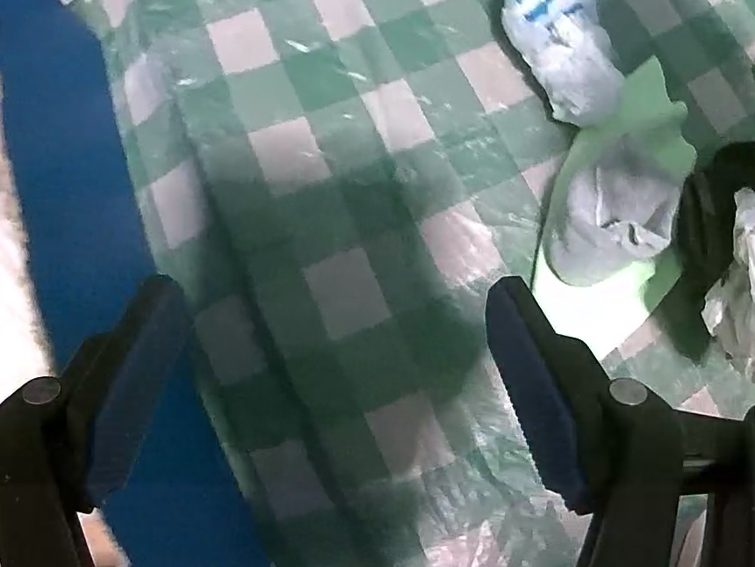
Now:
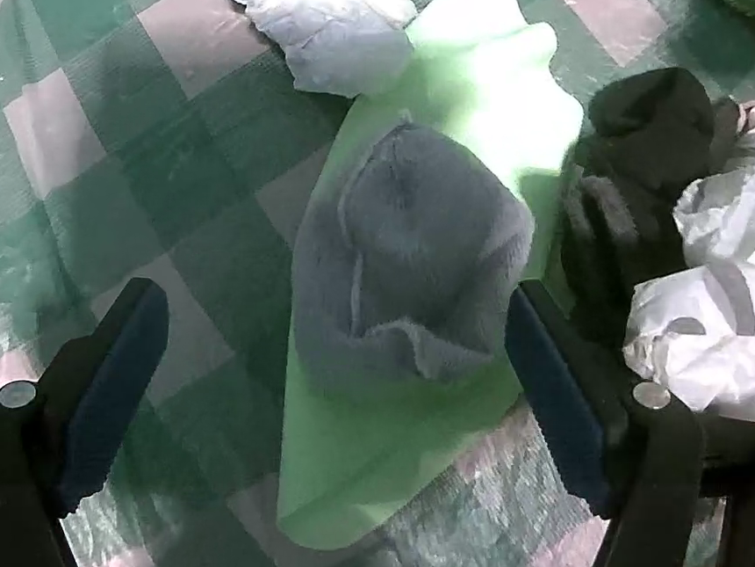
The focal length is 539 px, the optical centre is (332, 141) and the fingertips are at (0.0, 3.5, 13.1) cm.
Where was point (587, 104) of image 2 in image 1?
[699, 149]
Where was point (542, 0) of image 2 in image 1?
[679, 89]
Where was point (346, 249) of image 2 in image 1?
[596, 190]
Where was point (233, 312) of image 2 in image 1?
[504, 238]
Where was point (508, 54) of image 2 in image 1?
[660, 116]
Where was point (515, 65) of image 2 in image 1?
[664, 122]
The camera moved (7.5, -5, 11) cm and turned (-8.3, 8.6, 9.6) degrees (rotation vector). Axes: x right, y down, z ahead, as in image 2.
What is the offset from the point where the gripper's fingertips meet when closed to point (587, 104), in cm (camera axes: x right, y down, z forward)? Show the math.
In image 1: (699, 149)
Lens distortion: too large to triangulate
Estimated depth ≈ 15.9 cm
Right of the camera ≈ 8.2 cm
Down from the camera ≈ -1.2 cm
From the fingertips = (right, down, depth) - fingertips = (8.2, -1.2, 15.9) - (0.0, 3.5, 13.1) = (8.2, -4.7, 2.8) cm
Between the fingers? no
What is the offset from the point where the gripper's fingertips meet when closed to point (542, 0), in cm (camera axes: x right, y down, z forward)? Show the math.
In image 1: (679, 89)
Lens distortion: too large to triangulate
Estimated depth ≈ 16.8 cm
Right of the camera ≈ 7.1 cm
Down from the camera ≈ -4.8 cm
From the fingertips = (right, down, depth) - fingertips = (7.1, -4.8, 16.8) - (0.0, 3.5, 13.1) = (7.1, -8.3, 3.7) cm
Between the fingers? no
